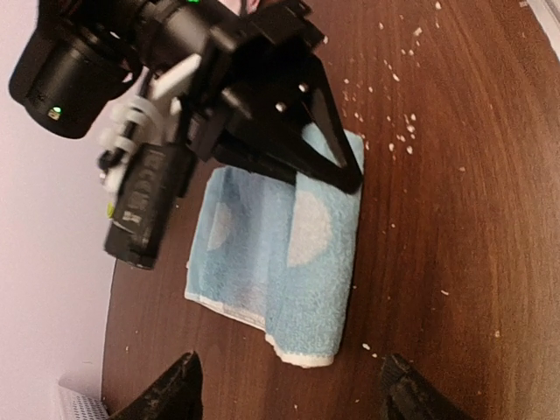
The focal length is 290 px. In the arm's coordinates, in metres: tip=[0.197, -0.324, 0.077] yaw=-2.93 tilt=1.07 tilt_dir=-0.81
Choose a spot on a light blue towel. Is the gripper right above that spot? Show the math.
Light blue towel: at (271, 262)
Spot straight below the gripper: (382, 358)
Offset right in the image ≈ -0.071 m
Offset up in the image ≈ 0.064 m
Image right, in the arm's axes = (cos(yaw), sin(yaw)) = (cos(-2.93), sin(-2.93)) = (-0.978, -0.210)
Image up, in the arm's axes = (-sin(yaw), cos(yaw)) = (0.210, -0.978)
Move = offset right × image right + offset up × image up = -0.071 × (-0.978, -0.210) + 0.064 × (0.210, -0.978) = (0.083, -0.048) m
Goal = tip + move = (0.197, -0.324) + (0.083, -0.048) = (0.280, -0.372) m
Length of the move = √(0.083² + (-0.048)²) = 0.096 m
Lined up (within 0.02 m)? 0.096 ≥ 0.02, so no
